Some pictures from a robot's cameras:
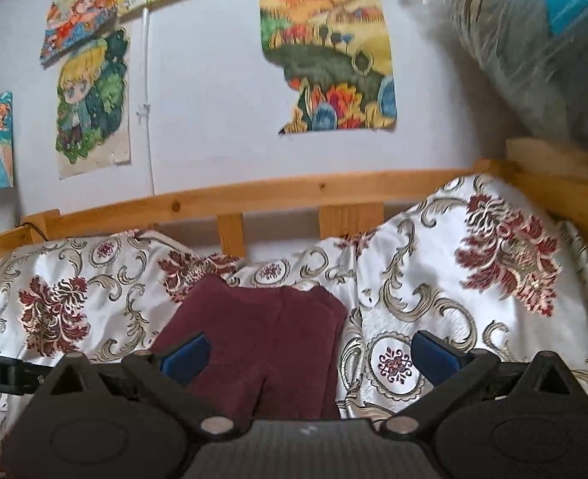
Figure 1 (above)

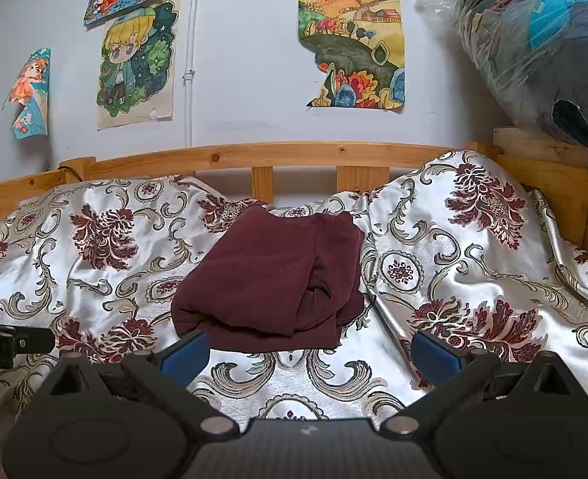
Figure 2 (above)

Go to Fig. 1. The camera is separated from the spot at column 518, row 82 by 32.5 cm.
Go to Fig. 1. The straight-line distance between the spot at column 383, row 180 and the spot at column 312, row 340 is 35.4 cm.
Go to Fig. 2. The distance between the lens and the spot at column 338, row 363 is 28.5 cm.
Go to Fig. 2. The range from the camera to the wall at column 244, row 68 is 69.7 cm.
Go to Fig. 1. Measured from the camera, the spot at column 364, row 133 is 59.3 cm away.
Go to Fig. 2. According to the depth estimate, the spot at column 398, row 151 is 65.5 cm from the camera.
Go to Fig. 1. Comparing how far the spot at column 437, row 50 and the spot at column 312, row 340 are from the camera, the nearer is the spot at column 312, row 340.
